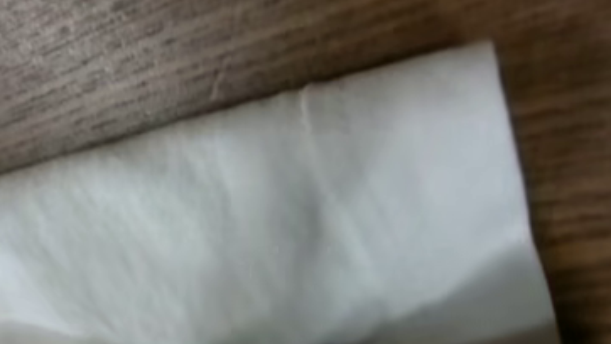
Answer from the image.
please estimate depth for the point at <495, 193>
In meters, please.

Roughly 0.083m

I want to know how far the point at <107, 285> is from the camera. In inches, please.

Roughly 4.2in

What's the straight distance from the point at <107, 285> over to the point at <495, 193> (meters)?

Roughly 0.074m

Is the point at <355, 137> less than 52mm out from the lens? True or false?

False

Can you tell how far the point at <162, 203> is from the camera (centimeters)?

Roughly 9.7cm

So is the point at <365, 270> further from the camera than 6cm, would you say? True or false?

True

